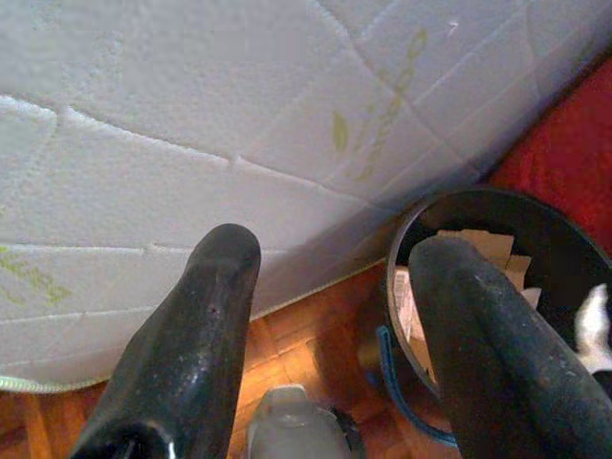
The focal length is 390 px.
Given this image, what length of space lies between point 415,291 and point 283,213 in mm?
245

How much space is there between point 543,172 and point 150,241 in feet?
1.423

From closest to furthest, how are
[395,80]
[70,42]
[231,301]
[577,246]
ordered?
[231,301] < [70,42] < [395,80] < [577,246]

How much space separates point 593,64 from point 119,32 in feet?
1.501

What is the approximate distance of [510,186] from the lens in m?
0.505

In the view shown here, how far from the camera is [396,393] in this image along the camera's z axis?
1.245ft

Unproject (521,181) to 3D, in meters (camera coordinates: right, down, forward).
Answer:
(0.268, -0.064, 0.482)

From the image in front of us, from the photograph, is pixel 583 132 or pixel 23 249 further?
pixel 583 132

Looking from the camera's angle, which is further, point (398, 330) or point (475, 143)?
point (475, 143)

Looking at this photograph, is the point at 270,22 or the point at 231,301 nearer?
the point at 231,301

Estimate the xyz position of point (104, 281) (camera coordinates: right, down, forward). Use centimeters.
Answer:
(-15.8, 3.9, 29.7)

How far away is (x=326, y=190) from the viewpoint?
1.127ft

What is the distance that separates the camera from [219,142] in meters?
0.226

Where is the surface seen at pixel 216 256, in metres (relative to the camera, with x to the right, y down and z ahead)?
(-0.019, 0.005, 0.081)

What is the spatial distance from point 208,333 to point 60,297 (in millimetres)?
286

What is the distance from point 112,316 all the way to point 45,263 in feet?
0.411

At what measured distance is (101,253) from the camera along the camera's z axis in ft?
0.868

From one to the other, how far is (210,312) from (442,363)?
0.174 feet

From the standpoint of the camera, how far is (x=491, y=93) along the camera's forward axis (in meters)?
0.336

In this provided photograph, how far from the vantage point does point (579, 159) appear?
0.410 metres

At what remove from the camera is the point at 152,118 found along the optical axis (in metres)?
0.188

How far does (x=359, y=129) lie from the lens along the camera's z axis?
28.3 cm

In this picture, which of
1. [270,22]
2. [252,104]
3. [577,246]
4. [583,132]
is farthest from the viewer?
[577,246]
